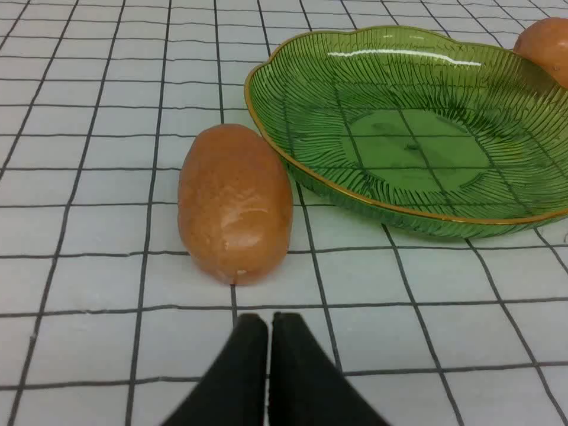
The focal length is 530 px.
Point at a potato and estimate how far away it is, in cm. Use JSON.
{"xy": [235, 190], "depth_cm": 25.8}
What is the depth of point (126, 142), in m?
0.38
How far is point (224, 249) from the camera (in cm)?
25.1
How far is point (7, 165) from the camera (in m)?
0.35
